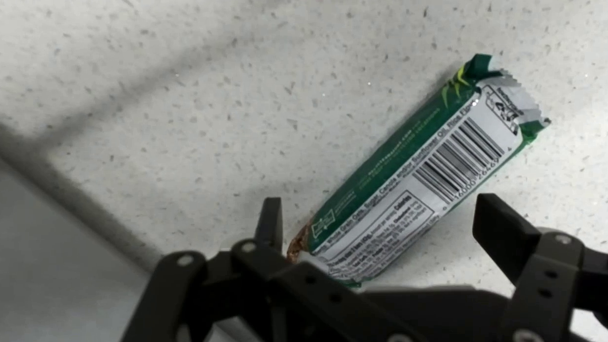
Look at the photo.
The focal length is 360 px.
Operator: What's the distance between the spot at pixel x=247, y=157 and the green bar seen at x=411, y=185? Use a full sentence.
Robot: The distance from the spot at pixel x=247, y=157 to the green bar seen at x=411, y=185 is 7.4 centimetres.
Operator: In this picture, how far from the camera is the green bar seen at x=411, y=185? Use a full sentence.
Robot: The green bar seen at x=411, y=185 is at a depth of 15.0 centimetres.
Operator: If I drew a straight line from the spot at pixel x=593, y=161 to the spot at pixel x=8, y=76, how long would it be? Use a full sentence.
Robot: Measured in 3D, the distance from the spot at pixel x=593, y=161 to the spot at pixel x=8, y=76 is 26.7 centimetres.
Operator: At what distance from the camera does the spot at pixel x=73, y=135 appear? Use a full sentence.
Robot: From where the picture was taken, the spot at pixel x=73, y=135 is about 15.8 centimetres away.
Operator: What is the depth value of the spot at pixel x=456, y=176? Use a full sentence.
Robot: From the lens, the spot at pixel x=456, y=176 is about 15.0 centimetres away.
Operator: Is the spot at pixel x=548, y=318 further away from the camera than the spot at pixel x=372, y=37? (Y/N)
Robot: N
